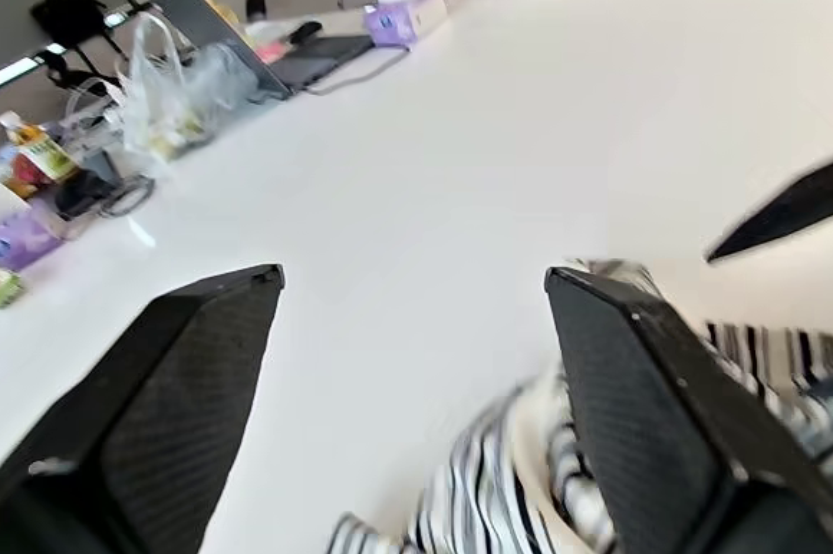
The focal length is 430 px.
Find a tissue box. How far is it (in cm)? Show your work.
Location: (402, 23)
Edges: (370, 32), (445, 7)
Apparent size = √((445 − 370)² + (32 − 7)²) = 79 px
Actual size ≈ 14.4 cm
Distance = focal length × actual size / apparent size = 430 × 14.4 / 79 = 78.4 cm
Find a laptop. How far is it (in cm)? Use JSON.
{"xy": [191, 6], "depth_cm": 72.2}
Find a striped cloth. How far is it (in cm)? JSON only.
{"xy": [514, 508], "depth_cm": 17.8}
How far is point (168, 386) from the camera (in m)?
0.06
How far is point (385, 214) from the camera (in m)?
0.41
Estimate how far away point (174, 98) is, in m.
0.72
